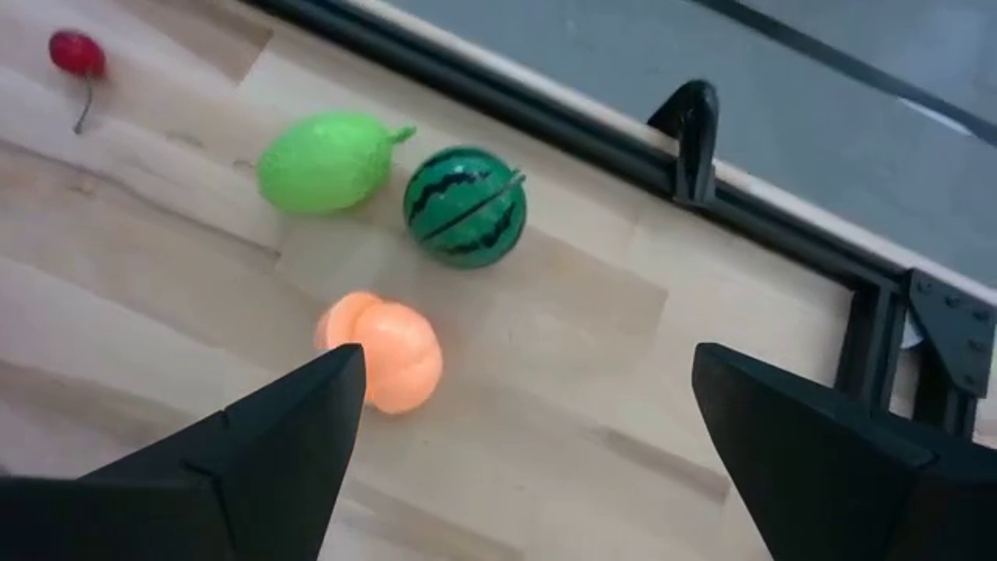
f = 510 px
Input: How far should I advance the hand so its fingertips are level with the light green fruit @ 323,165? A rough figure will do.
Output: Approx. 6 inches
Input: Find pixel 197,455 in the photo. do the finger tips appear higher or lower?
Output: Higher
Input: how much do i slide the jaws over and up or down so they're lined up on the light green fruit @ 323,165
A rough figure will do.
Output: Left: 4 inches; up: 1 inch
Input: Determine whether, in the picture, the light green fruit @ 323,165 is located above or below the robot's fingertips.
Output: Above
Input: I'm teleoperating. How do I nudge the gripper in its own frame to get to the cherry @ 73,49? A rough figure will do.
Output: Left: 9 inches; up: 3 inches; forward: 8 inches
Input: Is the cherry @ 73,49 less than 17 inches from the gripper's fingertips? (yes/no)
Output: Yes
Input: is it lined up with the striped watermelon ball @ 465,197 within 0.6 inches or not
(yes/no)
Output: No
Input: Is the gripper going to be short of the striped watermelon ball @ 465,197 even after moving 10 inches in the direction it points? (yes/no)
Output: No
